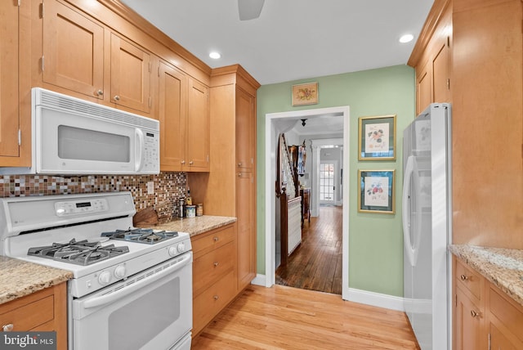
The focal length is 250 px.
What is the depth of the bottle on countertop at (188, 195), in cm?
272.6
